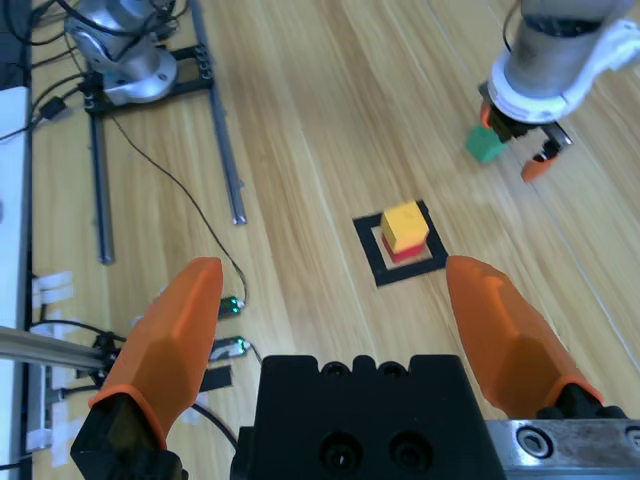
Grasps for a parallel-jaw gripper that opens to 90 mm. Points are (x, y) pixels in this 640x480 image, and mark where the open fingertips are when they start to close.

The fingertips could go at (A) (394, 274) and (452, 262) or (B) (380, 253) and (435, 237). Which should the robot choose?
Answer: B

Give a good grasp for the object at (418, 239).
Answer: [[374, 241], [433, 230]]

